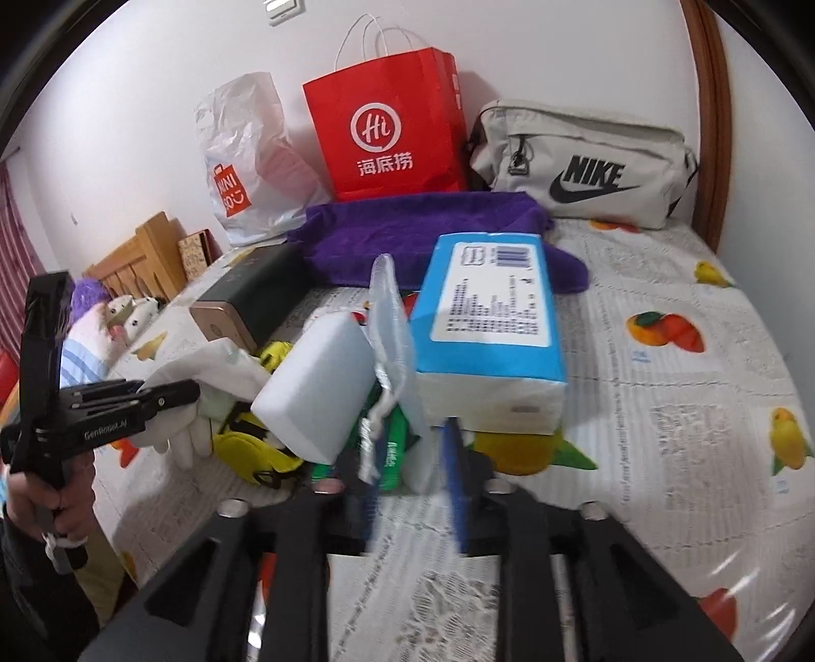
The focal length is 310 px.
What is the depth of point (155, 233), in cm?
70.9
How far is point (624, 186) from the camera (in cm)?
32.7
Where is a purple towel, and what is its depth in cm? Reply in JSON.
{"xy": [341, 238], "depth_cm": 45.1}
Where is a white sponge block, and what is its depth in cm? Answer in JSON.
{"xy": [309, 403], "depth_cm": 13.9}
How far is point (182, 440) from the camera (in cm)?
18.5
